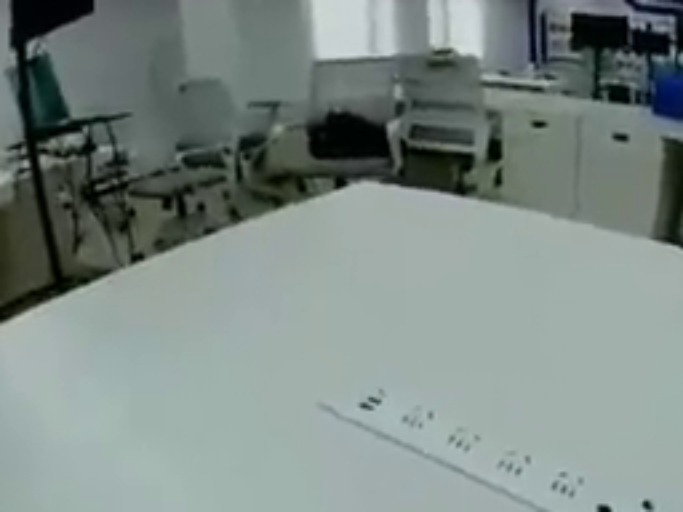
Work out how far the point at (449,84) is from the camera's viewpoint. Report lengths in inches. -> 107.8 inches
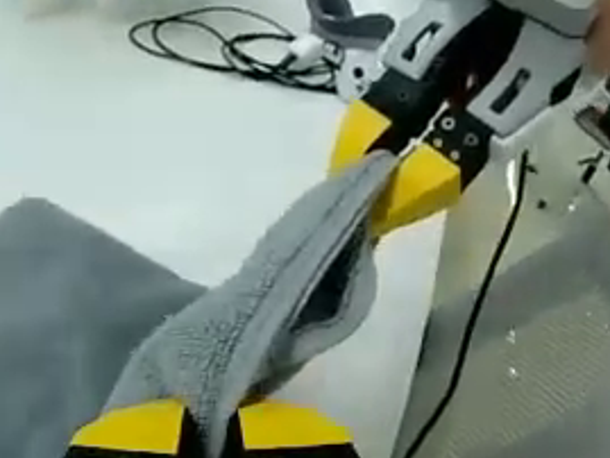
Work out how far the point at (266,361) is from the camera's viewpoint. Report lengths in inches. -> 4.5 inches
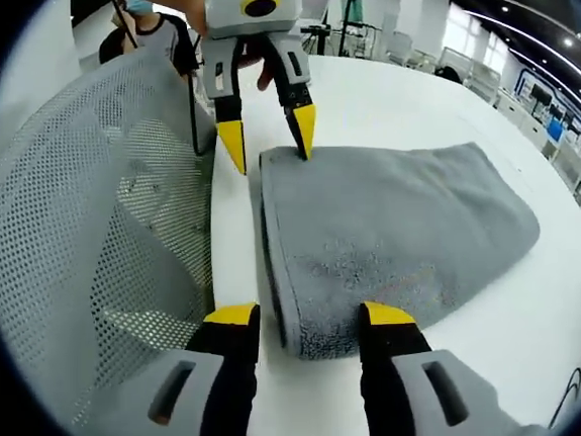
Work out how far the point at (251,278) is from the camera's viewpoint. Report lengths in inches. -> 5.9 inches
